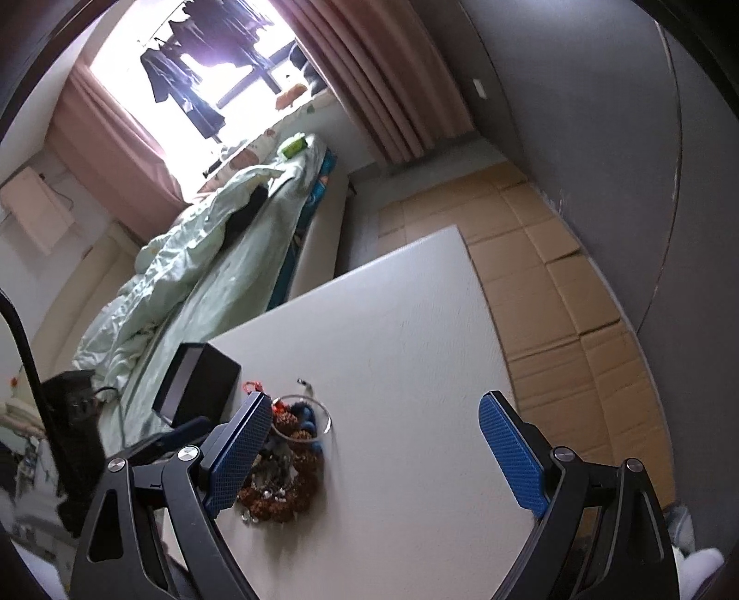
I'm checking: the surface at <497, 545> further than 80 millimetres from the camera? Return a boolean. True
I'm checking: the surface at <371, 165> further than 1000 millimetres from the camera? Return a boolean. True
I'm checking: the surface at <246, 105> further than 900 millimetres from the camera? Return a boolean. True
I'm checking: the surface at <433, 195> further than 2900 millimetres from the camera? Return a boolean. False
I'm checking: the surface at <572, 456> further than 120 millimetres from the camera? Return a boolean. False
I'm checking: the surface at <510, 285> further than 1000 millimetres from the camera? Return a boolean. False
